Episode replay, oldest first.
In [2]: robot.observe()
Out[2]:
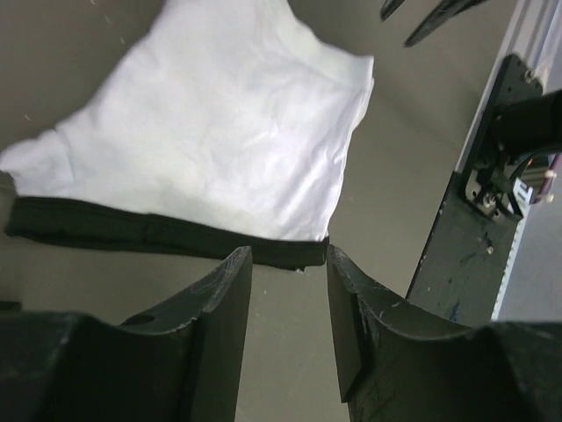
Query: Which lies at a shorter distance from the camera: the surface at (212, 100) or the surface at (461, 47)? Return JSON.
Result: {"result": "surface at (212, 100)"}
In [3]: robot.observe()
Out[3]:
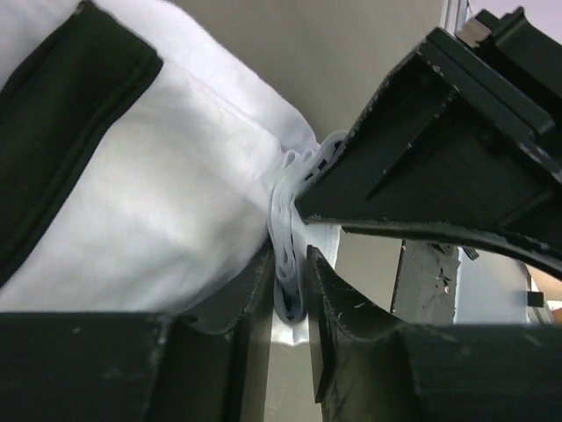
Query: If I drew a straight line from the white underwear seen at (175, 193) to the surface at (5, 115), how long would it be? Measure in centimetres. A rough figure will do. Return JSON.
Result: {"result_cm": 5}
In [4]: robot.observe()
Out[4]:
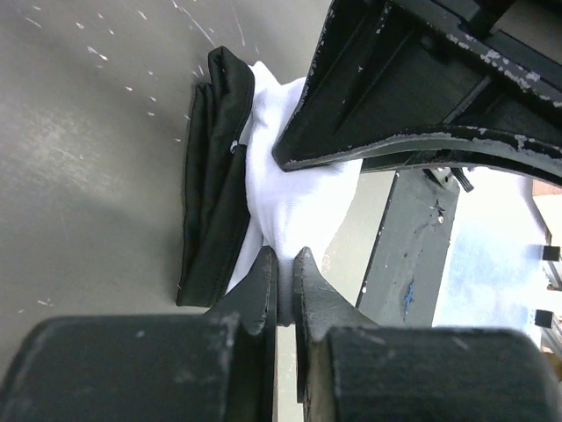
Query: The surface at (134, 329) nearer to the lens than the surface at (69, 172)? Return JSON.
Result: {"result": true}
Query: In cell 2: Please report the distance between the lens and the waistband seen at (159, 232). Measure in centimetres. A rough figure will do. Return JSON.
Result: {"result_cm": 21}
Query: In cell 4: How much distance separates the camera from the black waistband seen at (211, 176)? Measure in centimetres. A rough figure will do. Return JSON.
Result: {"result_cm": 16}
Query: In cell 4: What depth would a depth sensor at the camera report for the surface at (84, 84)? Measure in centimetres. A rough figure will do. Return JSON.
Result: {"result_cm": 13}
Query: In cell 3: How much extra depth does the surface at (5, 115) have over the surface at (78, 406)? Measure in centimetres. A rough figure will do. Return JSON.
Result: {"result_cm": 5}
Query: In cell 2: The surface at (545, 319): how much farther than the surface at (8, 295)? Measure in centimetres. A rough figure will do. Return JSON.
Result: {"result_cm": 22}
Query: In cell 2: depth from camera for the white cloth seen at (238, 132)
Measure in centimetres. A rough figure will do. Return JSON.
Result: {"result_cm": 24}
